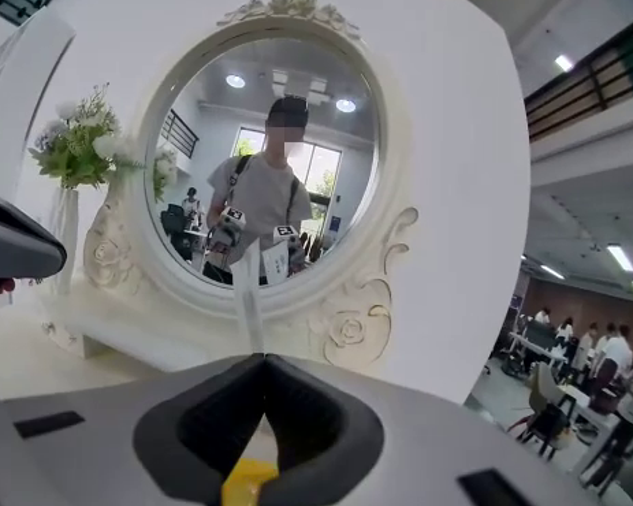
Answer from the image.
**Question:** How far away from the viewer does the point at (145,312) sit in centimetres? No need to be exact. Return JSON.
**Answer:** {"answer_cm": 31}

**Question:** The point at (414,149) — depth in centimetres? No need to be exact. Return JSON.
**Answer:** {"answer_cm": 34}

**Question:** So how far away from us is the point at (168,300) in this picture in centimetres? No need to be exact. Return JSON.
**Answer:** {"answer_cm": 32}

